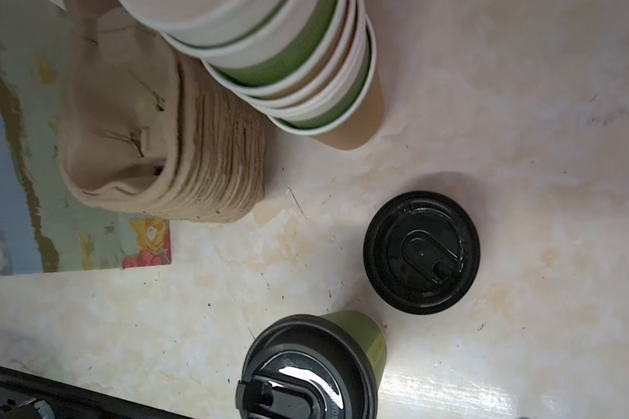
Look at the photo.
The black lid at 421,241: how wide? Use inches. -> 3.6
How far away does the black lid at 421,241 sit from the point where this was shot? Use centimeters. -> 27.4
